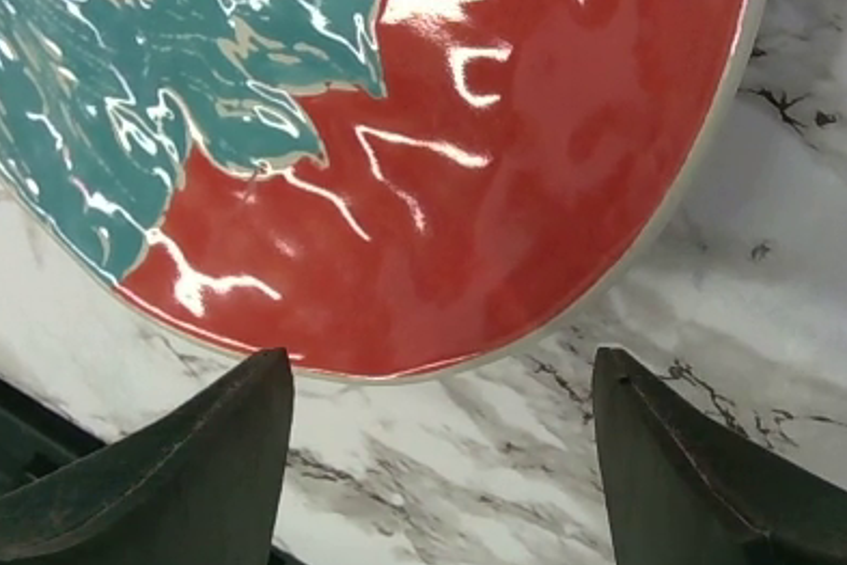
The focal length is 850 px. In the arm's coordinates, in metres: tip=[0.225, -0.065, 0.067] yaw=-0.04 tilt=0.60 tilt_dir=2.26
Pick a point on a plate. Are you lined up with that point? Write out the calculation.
Plate: at (350, 37)
Where the gripper would land if lowered vertically: (507, 291)
Offset right in the picture ≈ -0.042 m
Offset up in the picture ≈ 0.046 m
Picture right, in the arm's axes = (cos(yaw), sin(yaw)) = (cos(-0.04), sin(-0.04)) = (0.999, -0.040)
Picture up, in the arm's axes = (-sin(yaw), cos(yaw)) = (0.040, 0.999)
Move = offset right × picture right + offset up × picture up = -0.042 × (0.999, -0.040) + 0.046 × (0.040, 0.999) = (-0.040, 0.048) m
Target = tip + move = (0.225, -0.065) + (-0.040, 0.048) = (0.185, -0.017) m
Distance to move = √((-0.040)² + 0.048²) = 0.062 m
Lined up (within 0.02 m)? 0.062 ≥ 0.02, so no
